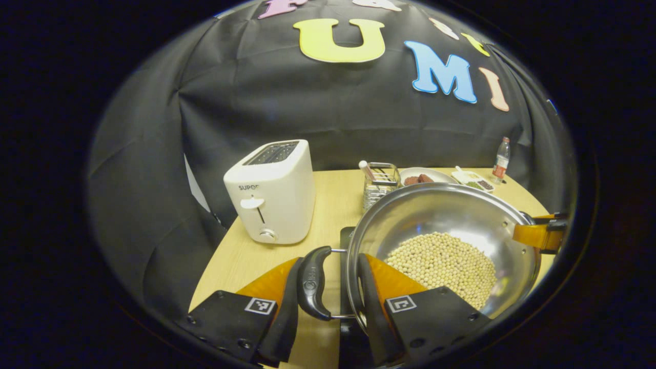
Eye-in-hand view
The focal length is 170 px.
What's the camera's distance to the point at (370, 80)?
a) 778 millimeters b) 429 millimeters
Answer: b
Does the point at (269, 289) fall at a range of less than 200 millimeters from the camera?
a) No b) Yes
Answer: b
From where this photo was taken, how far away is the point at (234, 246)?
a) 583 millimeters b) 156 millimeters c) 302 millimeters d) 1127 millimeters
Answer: c
